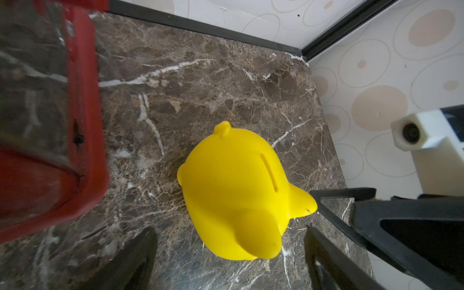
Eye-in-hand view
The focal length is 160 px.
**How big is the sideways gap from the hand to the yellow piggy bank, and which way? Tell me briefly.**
About 1.0 cm right, I think.

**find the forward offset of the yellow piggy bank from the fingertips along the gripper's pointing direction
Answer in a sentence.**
It's 2.6 cm.

